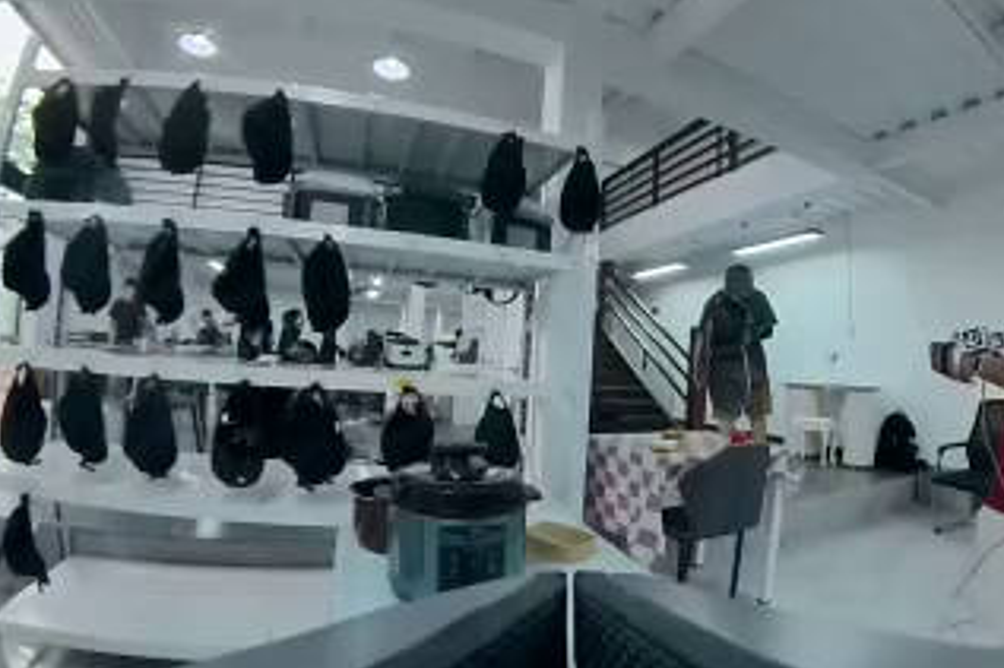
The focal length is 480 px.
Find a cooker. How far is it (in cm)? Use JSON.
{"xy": [457, 536], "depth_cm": 72.1}
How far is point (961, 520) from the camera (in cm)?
281.8
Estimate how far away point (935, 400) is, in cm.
341.5
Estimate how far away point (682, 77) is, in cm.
241.1
